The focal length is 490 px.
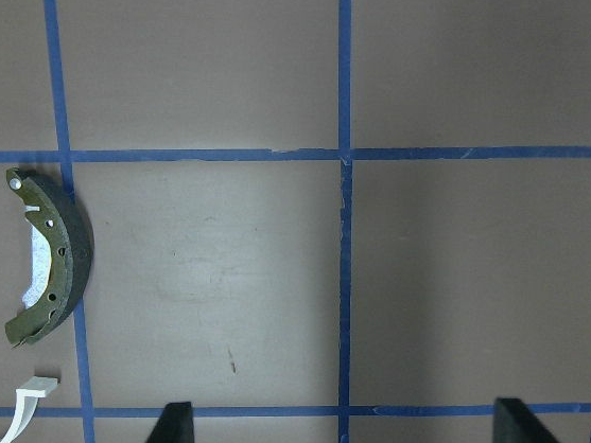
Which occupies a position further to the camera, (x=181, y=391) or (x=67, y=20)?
(x=181, y=391)

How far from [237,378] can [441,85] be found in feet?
1.04

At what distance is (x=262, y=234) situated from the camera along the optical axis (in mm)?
435

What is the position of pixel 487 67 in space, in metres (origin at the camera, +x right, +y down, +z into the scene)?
(0.160, -0.128, 0.410)

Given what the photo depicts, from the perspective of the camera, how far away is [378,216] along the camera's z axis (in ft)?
1.41

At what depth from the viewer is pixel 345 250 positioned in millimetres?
436

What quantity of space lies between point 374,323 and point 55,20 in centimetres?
37.4

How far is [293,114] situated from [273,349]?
21.1 cm

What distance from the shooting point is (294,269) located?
0.44m

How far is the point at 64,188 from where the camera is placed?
1.412 ft

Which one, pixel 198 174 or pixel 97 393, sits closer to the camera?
pixel 198 174

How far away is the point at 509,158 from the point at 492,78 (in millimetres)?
68

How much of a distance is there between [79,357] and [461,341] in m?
0.35

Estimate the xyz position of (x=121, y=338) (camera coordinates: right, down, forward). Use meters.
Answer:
(-0.160, 0.108, 0.451)

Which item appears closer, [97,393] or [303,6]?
[303,6]

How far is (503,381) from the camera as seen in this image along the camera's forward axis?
0.45 m

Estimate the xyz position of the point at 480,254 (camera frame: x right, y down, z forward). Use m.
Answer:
(0.164, 0.030, 0.434)

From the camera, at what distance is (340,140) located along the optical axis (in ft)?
1.38

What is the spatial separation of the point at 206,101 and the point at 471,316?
30.2 centimetres

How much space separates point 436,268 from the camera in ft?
1.43

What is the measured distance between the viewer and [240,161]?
42.5 centimetres
